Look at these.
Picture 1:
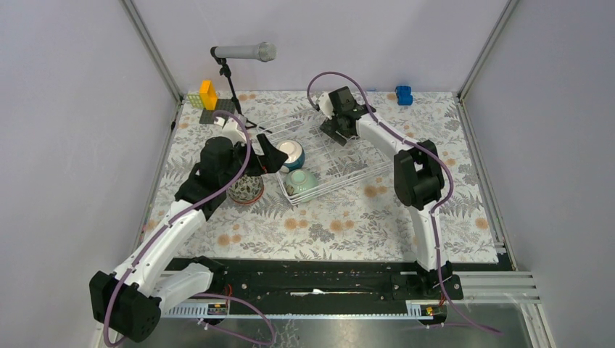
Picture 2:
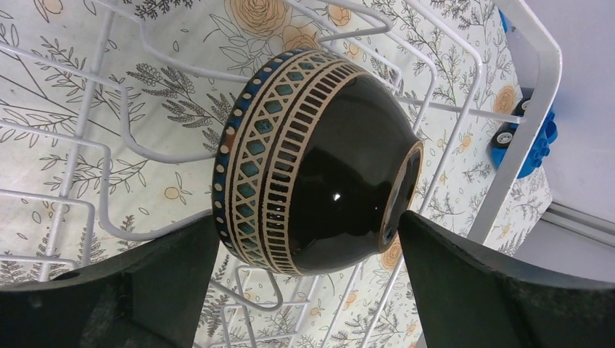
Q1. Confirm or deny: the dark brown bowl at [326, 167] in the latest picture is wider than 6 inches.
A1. no

